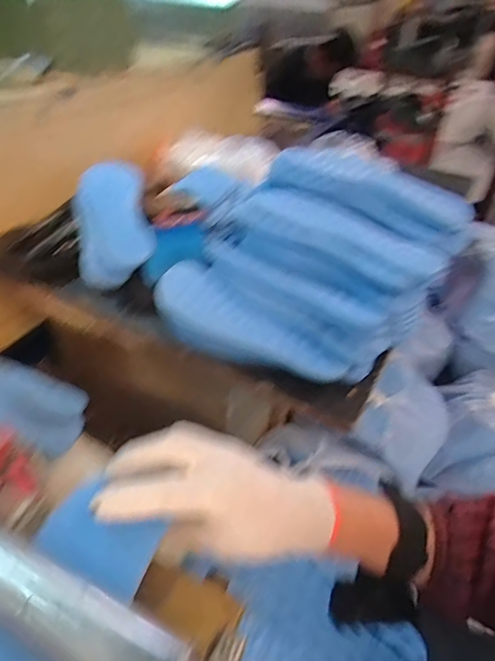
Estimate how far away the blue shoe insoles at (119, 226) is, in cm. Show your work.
Opposite edges: (107, 161), (120, 286)
Physical size ≈ 18.0 cm
Size in the image = √((120 − 107)² + (286 − 161)²) = 126 px
Focal length ≈ 470 px
Depth = focal length × physical size / size in the image = 470 × 18.0 / 126 = 67.1 cm
